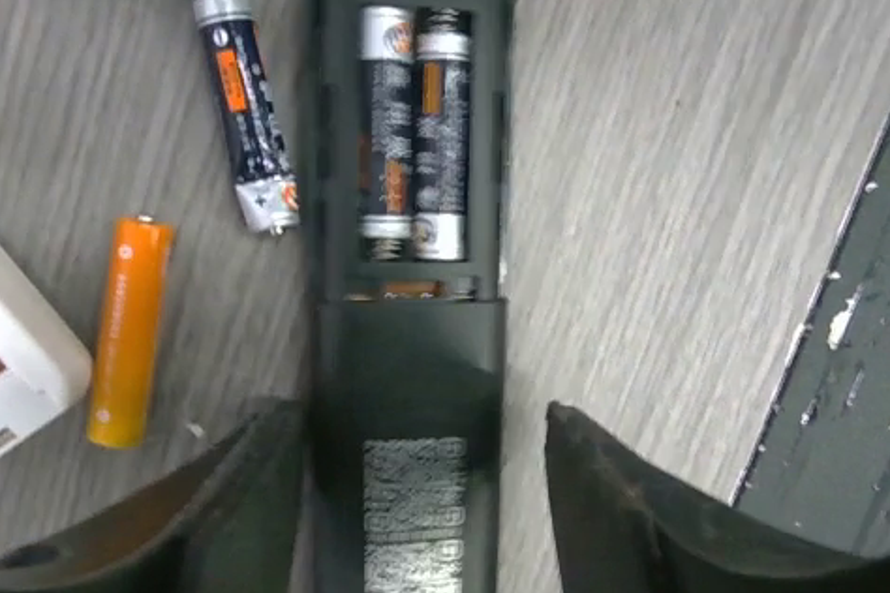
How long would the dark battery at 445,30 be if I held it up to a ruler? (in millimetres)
46 millimetres

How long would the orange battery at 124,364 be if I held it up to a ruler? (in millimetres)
44 millimetres

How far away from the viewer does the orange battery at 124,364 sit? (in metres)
0.136 metres

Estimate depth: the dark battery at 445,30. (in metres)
0.136 metres

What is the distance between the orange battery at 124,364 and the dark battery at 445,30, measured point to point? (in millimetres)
86 millimetres

